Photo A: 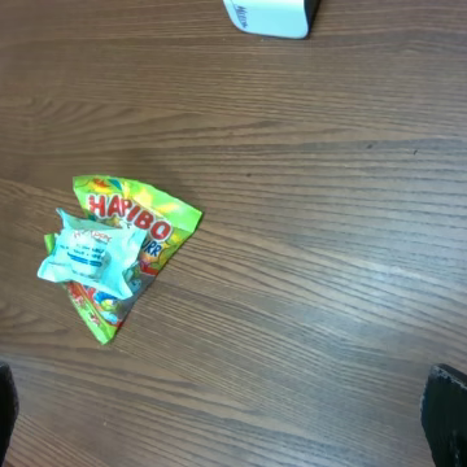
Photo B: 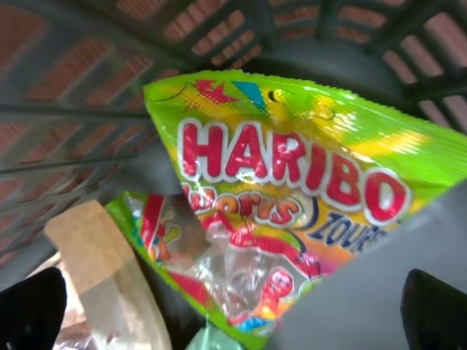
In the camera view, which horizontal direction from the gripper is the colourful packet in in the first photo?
Left
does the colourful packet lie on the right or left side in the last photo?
Right
